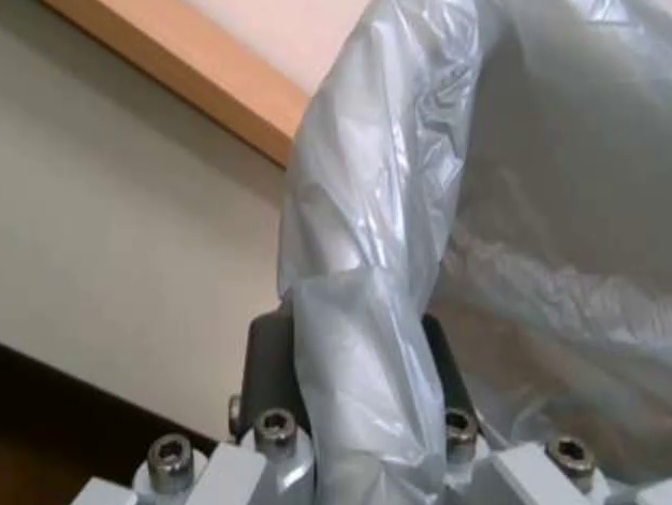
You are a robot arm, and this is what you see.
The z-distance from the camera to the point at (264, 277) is 0.307 m.
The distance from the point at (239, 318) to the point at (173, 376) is 0.049 m.
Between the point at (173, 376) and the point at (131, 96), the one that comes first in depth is the point at (131, 96).
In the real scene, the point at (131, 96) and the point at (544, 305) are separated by 0.200 m, point to point.
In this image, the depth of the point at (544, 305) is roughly 0.198 m.
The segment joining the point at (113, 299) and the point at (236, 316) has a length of 0.071 m.
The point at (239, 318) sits 0.311 m from the camera.
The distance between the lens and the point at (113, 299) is 0.284 m.
